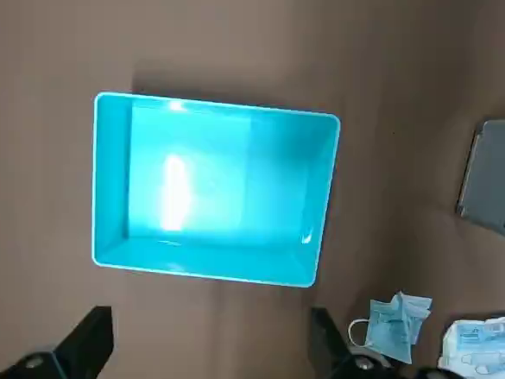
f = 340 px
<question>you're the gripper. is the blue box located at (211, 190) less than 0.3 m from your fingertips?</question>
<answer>No.</answer>
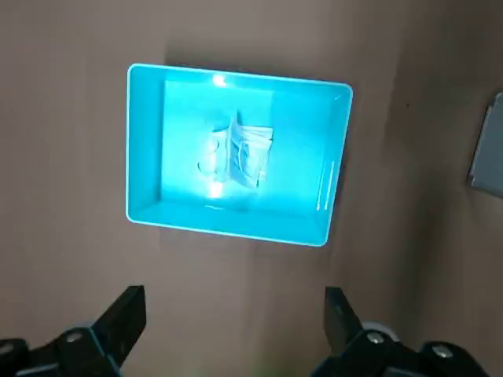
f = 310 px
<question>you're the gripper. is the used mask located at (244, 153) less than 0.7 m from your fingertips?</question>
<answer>Yes.</answer>
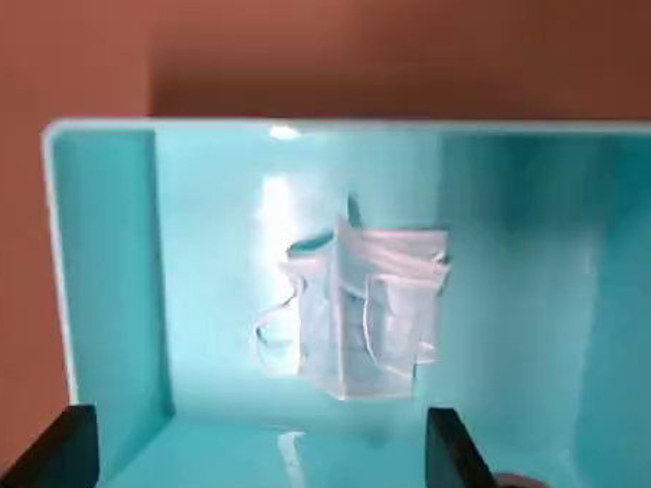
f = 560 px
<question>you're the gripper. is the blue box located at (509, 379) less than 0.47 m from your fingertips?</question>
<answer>Yes.</answer>
